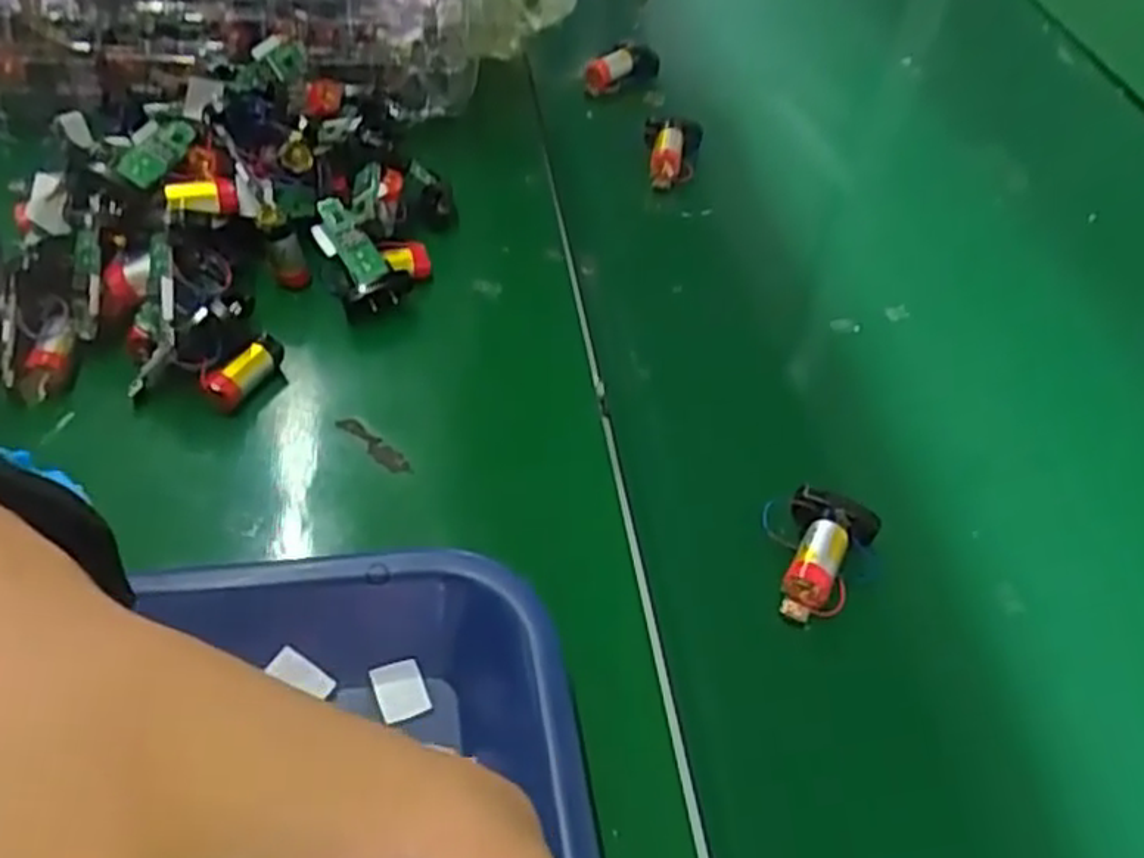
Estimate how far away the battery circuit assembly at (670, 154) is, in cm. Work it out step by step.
Edge pixels: (669, 117), (669, 190)
Real span ≈ 4.1 cm
Span in the image = 190 - 117 = 73 px
Focal length ≈ 940 px
Distance = focal length · real span / span in the image = 940 · 4.1 / 73 = 52.8 cm
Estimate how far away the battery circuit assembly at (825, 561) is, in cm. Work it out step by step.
Edge pixels: (806, 483), (806, 624)
Real span ≈ 5.2 cm
Span in the image = 624 - 483 = 141 px
Distance = focal length · real span / span in the image = 940 · 5.2 / 141 = 34.7 cm
